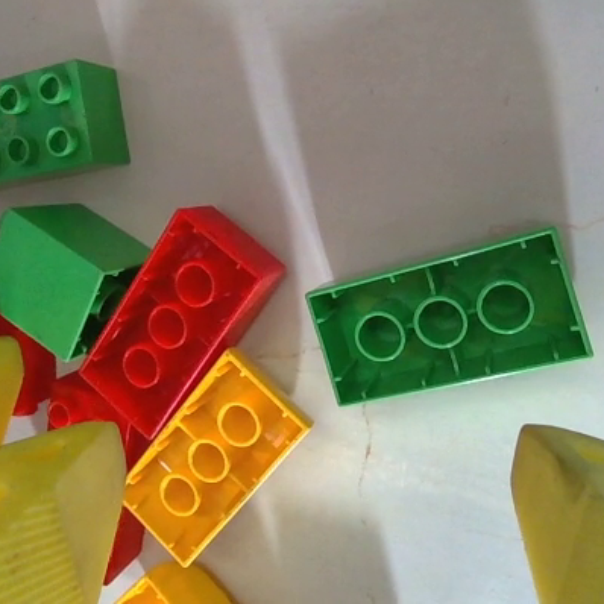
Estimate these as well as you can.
(1) If the green lego @ (59, 269) were stacked directly on top of the green brick @ (487, 311), which way would the green lego @ (59, 269) have to shift sideways in the image: right or left?
Solution: right
(2) Is a leftward sweep from the image centre the one that risks meeting the green lego @ (59, 269)?
Solution: yes
(3) I want to add a text label beside the green brick @ (487, 311) on its side away from the gripper. Should it go to the right or left of the green brick @ (487, 311)?
Solution: right
